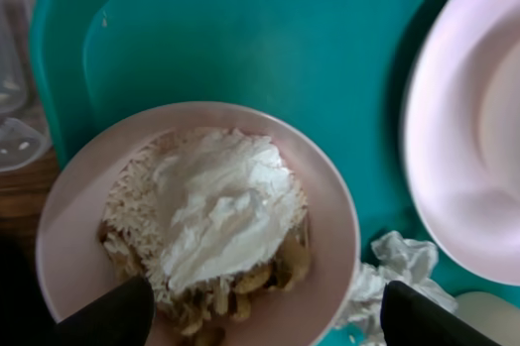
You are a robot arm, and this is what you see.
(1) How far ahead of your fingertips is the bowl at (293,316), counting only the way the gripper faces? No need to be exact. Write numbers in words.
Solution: four centimetres
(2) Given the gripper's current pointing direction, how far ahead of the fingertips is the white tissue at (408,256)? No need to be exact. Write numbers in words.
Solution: seven centimetres
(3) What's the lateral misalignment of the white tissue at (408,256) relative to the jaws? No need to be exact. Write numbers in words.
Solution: eight centimetres right
